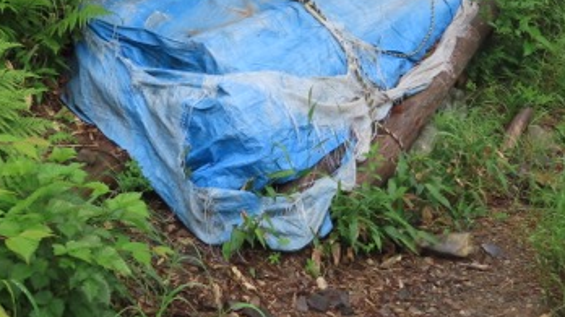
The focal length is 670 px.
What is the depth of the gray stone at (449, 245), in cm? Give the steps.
Edge pixels: (419, 245), (477, 245)
Actual span ≈ 26.1 cm
Span in the image = 477 - 419 = 58 px
Distance from the camera = focal length × actual span / span in the image = 670 × 26.1 / 58 = 301.5 cm
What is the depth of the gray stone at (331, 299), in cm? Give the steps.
Edge pixels: (305, 299), (350, 301)
Actual span ≈ 18.0 cm
Span in the image = √((350 - 305)² + (301 - 299)²) = 45 px
Distance from the camera = focal length × actual span / span in the image = 670 × 18.0 / 45 = 268.0 cm
